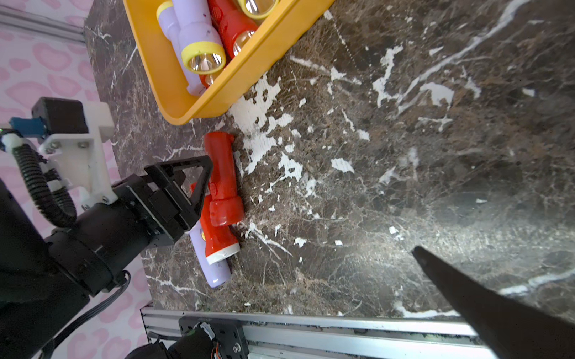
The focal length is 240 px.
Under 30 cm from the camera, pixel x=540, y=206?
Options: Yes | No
Yes

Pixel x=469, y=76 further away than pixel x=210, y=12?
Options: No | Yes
No

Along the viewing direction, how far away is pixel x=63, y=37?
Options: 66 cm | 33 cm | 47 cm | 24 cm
66 cm

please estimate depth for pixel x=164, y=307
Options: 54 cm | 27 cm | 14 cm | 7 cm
54 cm

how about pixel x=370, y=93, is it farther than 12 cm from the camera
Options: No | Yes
Yes

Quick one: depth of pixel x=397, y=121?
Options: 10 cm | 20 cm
20 cm

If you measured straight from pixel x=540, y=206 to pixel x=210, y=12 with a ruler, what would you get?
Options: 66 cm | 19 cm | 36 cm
36 cm

